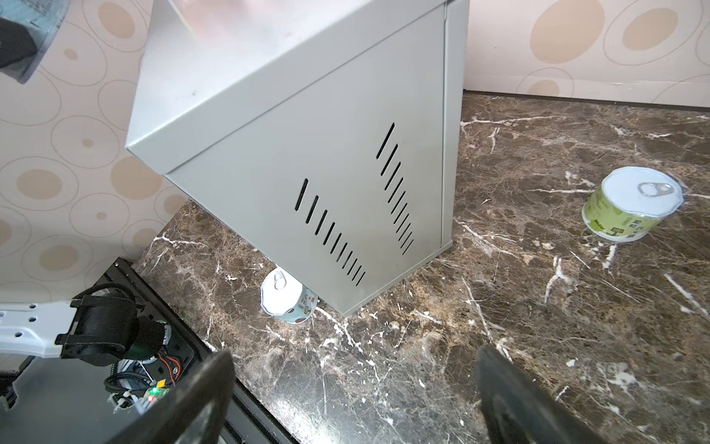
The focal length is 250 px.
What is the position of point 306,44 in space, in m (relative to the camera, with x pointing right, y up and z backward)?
(-0.025, 0.083, -0.127)

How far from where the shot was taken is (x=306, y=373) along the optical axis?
0.379 meters

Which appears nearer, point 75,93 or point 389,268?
point 389,268

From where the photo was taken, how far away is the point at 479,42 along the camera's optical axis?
21.17 inches

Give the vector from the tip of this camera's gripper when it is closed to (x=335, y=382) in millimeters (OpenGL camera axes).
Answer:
(-27, -173, -268)

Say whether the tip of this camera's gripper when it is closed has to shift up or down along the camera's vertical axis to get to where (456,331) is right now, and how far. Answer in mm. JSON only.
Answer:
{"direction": "down", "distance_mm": 98}

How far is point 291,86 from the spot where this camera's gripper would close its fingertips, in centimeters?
13.1

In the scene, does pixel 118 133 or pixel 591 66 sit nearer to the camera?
pixel 591 66

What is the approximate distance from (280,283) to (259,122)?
30.4cm

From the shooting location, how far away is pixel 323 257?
0.261 m

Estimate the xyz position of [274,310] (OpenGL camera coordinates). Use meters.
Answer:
(-0.123, -0.131, -0.380)

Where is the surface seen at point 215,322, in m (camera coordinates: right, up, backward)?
(-0.263, -0.182, -0.469)

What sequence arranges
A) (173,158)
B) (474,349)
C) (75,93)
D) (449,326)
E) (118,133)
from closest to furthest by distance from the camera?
(173,158), (474,349), (449,326), (75,93), (118,133)

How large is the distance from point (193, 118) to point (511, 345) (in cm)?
40.4

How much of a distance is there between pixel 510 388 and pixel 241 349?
0.459 metres

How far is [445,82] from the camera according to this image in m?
0.186

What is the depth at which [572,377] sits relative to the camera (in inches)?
11.57

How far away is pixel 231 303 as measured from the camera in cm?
47.9

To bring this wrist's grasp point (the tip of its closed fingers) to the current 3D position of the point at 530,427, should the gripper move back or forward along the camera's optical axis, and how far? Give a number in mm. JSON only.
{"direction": "back", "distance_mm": 28}

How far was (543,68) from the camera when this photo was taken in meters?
0.514

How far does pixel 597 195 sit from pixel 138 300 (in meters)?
0.848

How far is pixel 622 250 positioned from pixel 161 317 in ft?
2.585

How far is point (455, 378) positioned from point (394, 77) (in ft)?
1.121

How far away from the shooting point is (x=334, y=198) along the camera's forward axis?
0.211 m

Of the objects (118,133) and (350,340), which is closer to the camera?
(350,340)

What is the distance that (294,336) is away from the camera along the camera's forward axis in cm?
41.3

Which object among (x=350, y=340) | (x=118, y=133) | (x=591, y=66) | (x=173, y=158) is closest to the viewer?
(x=173, y=158)
